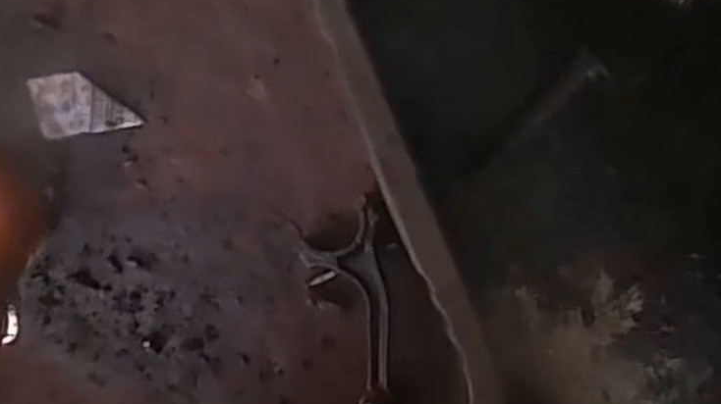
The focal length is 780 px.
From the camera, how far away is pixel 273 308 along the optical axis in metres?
0.600

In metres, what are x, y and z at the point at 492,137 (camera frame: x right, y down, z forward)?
(0.095, -0.046, 0.563)

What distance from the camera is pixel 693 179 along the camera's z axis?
1.859 ft

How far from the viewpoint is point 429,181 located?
0.577m

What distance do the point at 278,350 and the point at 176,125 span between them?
0.629 ft

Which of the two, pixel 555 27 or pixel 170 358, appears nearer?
pixel 555 27

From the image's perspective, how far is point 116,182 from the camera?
1.911 ft

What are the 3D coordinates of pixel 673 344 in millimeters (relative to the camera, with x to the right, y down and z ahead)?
(236, 108, 586)

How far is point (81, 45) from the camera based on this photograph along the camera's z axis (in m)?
0.570

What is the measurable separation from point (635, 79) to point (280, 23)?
0.255 metres

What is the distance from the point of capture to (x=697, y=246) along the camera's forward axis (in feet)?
1.878

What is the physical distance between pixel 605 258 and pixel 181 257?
32.0cm

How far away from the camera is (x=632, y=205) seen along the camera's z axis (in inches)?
22.27

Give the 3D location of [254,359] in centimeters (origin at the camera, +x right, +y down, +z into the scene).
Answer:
(-8.4, 12.5, 61.1)

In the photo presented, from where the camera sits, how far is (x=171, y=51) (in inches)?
22.29

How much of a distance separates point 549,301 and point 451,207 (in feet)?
0.336

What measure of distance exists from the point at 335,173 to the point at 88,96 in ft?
0.617

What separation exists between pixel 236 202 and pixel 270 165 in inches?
1.55

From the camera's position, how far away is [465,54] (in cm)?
55.7
